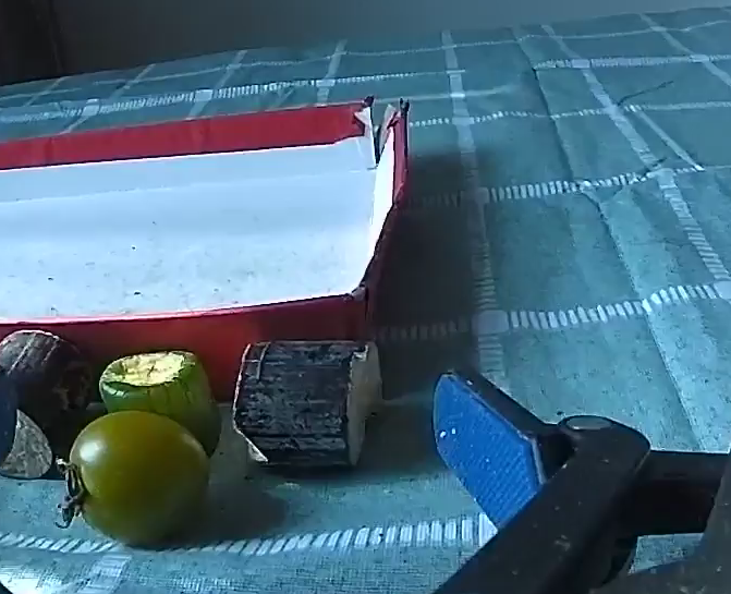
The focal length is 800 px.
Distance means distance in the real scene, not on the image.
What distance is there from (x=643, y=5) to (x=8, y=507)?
3.609 feet

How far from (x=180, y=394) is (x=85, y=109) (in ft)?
1.406

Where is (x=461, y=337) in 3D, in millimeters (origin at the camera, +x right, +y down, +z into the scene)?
(32, 14, 269)

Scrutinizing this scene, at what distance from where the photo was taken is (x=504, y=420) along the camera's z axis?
0.369 ft

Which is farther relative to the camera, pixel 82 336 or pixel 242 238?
pixel 242 238

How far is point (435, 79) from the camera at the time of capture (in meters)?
0.544

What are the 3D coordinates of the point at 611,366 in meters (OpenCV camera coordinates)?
(0.076, 0.023, 0.245)

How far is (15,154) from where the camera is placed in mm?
414

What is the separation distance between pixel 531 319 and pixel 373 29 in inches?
40.88

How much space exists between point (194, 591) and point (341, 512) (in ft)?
0.145

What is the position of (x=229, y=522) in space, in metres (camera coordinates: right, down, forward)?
(-0.033, 0.058, 0.201)

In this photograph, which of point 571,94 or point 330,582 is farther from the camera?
point 571,94

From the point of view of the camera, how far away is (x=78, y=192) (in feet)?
1.363

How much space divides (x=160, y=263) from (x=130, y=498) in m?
0.170

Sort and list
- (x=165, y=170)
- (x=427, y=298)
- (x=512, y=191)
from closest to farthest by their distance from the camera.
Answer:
(x=427, y=298)
(x=512, y=191)
(x=165, y=170)

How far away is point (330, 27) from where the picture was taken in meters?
1.239

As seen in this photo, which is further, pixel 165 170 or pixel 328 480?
pixel 165 170

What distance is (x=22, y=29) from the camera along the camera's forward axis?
4.309ft

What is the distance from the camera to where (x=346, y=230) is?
351 millimetres

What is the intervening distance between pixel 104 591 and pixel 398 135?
0.254m

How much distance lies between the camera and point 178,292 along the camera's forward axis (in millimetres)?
317

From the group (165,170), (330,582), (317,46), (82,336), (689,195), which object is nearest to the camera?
(330,582)

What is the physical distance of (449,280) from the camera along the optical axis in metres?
0.303
